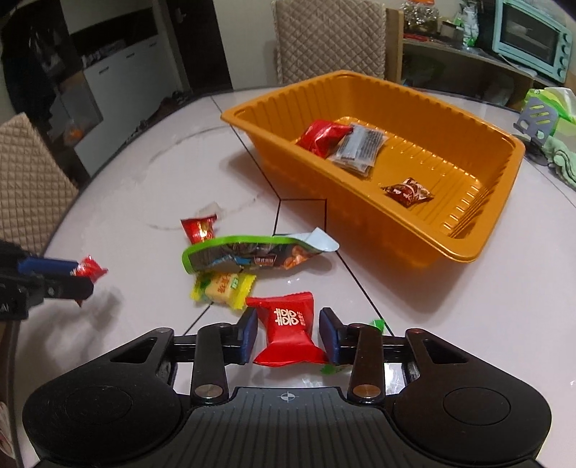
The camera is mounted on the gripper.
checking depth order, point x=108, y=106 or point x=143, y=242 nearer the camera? Point x=143, y=242.
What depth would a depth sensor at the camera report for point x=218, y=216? Approximately 26 centimetres.
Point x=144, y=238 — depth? Approximately 26 centimetres.
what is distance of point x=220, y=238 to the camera Approximately 18 centimetres.
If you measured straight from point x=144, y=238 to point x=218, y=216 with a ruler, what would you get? Approximately 9 centimetres.
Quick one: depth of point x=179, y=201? Approximately 29 centimetres.
